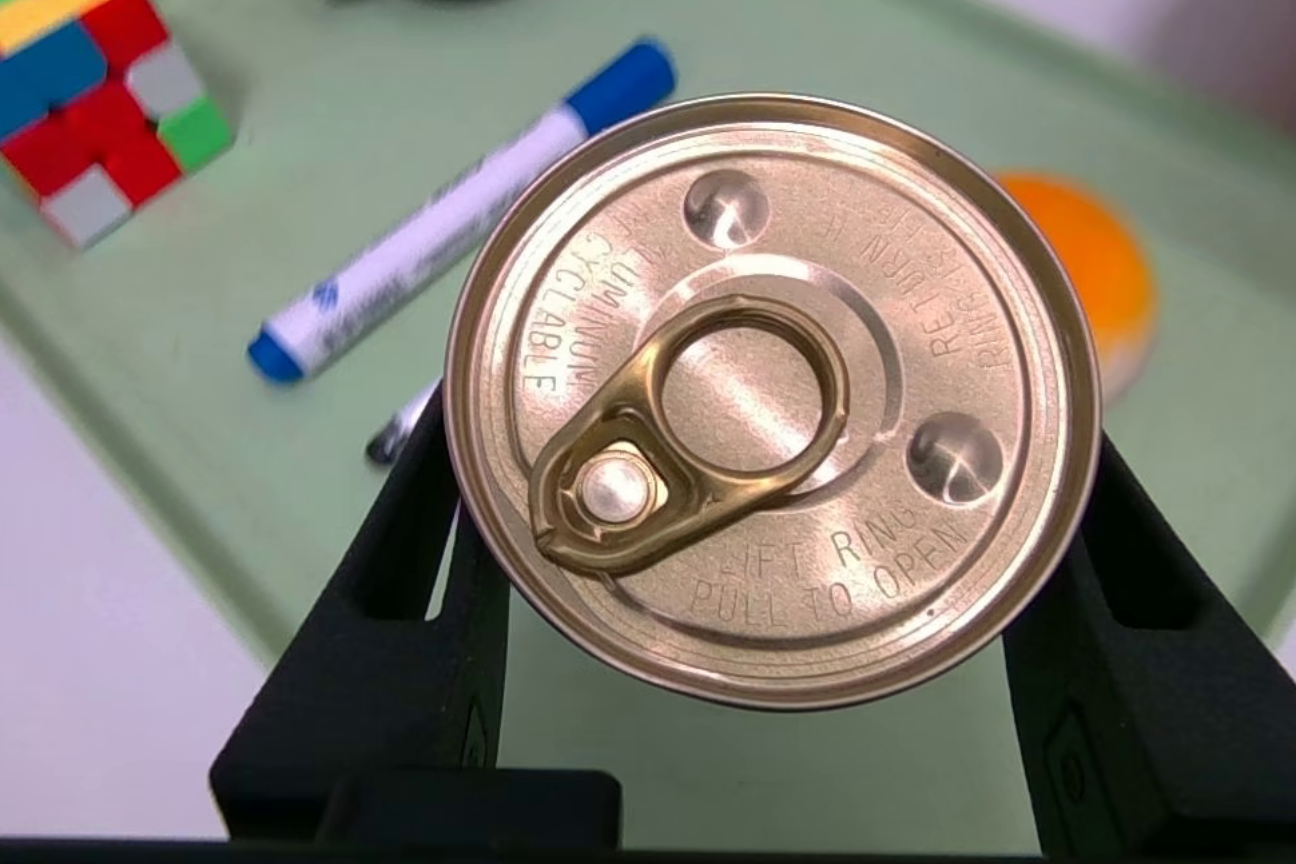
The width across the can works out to 72 millimeters.
